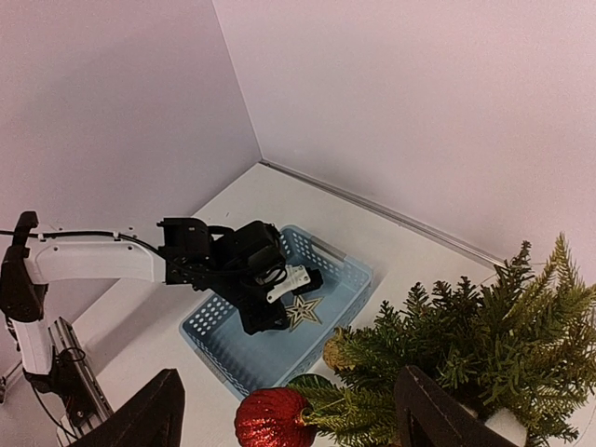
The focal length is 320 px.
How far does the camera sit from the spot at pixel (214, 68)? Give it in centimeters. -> ~73.2 cm.
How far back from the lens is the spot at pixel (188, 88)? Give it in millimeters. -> ~704 mm.
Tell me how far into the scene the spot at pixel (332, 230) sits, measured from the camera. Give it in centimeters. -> ~71.3 cm.
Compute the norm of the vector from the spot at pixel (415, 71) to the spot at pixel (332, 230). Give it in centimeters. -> ~38.4 cm.
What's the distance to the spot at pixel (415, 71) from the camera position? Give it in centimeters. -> ~45.9 cm.
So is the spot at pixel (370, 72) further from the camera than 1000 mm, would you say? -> No.
